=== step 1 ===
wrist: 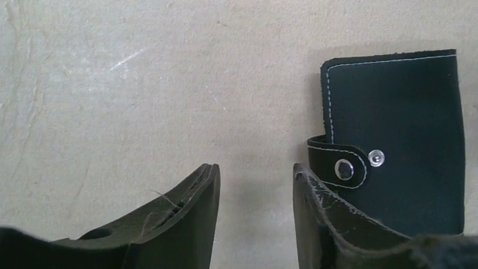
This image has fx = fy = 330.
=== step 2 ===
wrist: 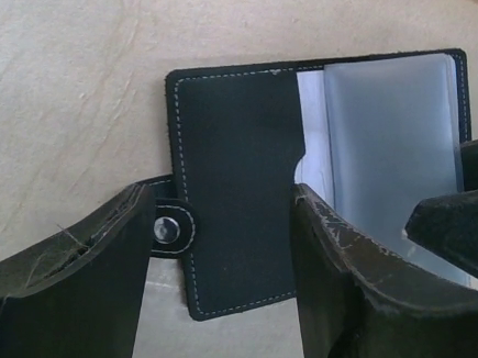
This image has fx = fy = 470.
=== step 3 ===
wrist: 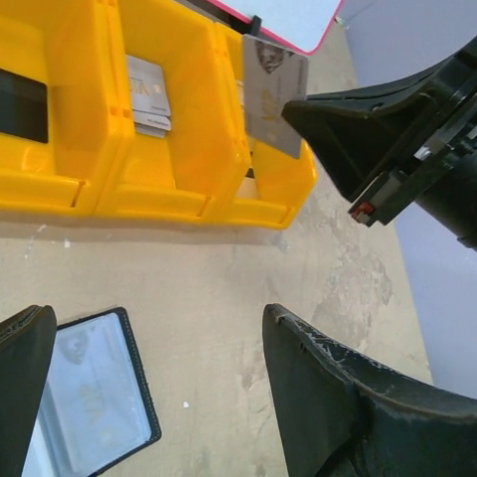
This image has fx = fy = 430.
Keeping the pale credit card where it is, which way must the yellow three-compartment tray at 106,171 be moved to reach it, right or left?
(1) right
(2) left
(1)
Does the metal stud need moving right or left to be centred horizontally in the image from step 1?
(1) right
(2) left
(2)
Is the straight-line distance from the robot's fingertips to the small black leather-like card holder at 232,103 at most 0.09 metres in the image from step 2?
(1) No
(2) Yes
(2)
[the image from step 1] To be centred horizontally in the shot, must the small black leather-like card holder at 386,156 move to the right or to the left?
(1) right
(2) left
(2)
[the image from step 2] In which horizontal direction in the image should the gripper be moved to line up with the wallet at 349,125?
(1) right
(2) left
(1)
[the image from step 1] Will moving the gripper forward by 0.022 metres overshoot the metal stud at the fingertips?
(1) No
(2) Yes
(2)
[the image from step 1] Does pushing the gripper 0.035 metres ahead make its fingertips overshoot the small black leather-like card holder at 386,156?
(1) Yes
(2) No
(1)
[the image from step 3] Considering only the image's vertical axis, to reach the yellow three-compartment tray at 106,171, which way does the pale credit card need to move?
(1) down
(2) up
(1)
